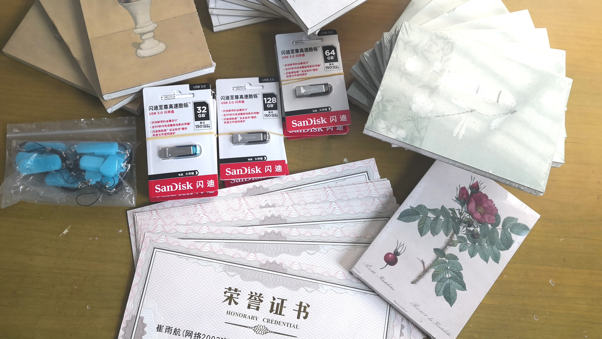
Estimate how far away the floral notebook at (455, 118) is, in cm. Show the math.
Edges: (384, 75), (558, 136)
Real size ≈ 19.4 cm
Size in pixels = √((558 − 384)² + (136 − 75)²) = 184 px
Focal length ≈ 560 px
Depth = focal length × real size ÷ size in pixels = 560 × 19.4 ÷ 184 = 59.0 cm
